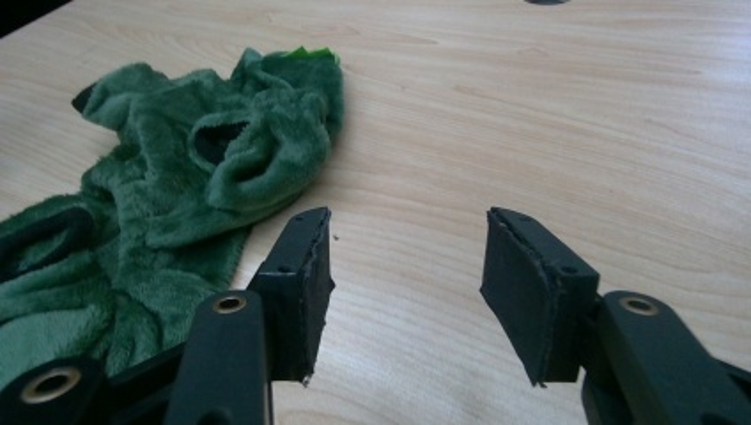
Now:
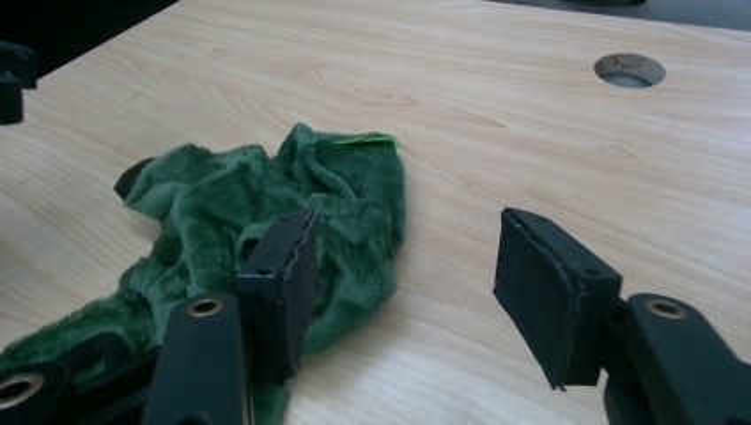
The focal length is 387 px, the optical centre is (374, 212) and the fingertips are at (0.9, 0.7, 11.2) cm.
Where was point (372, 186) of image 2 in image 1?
[313, 86]
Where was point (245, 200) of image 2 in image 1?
[197, 107]
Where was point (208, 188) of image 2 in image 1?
[161, 96]
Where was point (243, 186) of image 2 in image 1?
[195, 97]
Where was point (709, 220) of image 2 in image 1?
[607, 94]
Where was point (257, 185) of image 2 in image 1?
[209, 96]
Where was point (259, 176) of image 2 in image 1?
[211, 89]
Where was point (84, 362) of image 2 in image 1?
[46, 233]
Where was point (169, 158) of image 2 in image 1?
[122, 72]
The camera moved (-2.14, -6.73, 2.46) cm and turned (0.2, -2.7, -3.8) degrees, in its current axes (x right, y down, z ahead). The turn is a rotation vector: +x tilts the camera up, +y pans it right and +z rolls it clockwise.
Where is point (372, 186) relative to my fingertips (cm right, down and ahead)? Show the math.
In image 1: (313, 86)
Lens distortion: small
Without the rotation = (313, 86) rotated by (-0.2, 2.7, 3.8) degrees = (340, 85)
Shift in y = 85 - 186 = -101 px
Pixels from centre = 85 - 212 = -127 px
Depth = (focal length * move down - pixels from centre * move ahead) / shift = (387 * (-6.73) - (-127) * 2.46) / (-101) = (-2604.51 - (-312.42)) / (-101) = -2292.09 / (-101) = 22.7 cm
Right of the camera = (x - centre x) * depth / focal length = (372 - 374) * 22.7 / 387 = -0.1 cm
Down from the camera = (y - centre y) * depth / focal length = (186 - 212) * 22.7 / 387 = -1.5 cm
From the fingertips = (right, down, depth) - fingertips = (-0.1, -1.5, 22.7) - (0.9, 0.7, 11.2) = (-1.0, -2.2, 11.5) cm
Between the fingers? no
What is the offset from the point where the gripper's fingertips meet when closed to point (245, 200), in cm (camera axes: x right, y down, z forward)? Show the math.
In image 1: (197, 107)
Lens distortion: small
Without the rotation = (197, 107) rotated by (-0.2, 2.7, 3.8) degrees = (226, 100)
Shift in y = 100 - 200 = -100 px
Pixels from centre = 100 - 212 = -112 px
Depth = (focal length * move down - pixels from centre * move ahead) / shift = (387 * (-6.73) - (-112) * 2.46) / (-100) = (-2604.51 - (-275.52)) / (-100) = -2328.99 / (-100) = 23.3 cm
Right of the camera = (x - centre x) * depth / focal length = (245 - 374) * 23.3 / 387 = -7.8 cm
Down from the camera = (y - centre y) * depth / focal length = (200 - 212) * 23.3 / 387 = -0.7 cm
From the fingertips = (right, down, depth) - fingertips = (-7.8, -0.7, 23.3) - (0.9, 0.7, 11.2) = (-8.7, -1.4, 12.1) cm
Between the fingers? no
